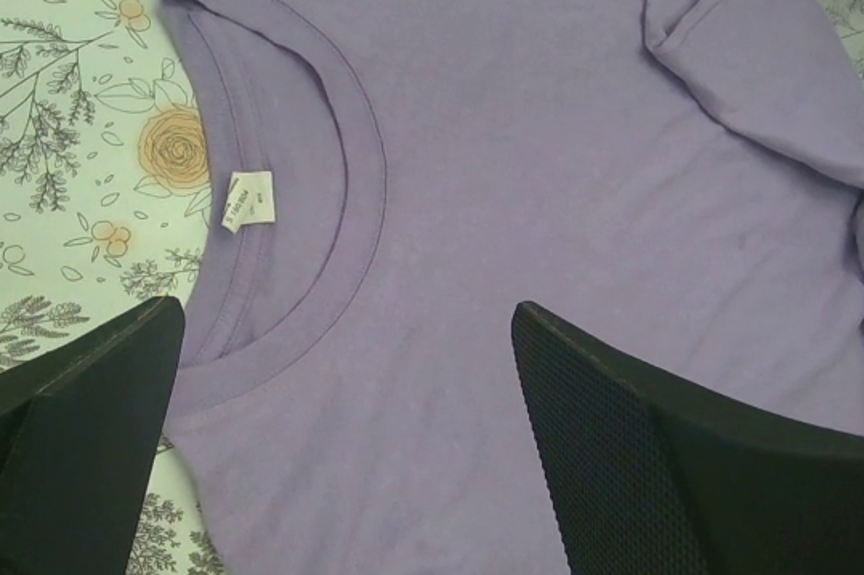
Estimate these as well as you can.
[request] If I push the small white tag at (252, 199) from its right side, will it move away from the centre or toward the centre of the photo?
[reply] Away from the centre
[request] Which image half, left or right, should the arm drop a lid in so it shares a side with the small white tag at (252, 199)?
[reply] Left
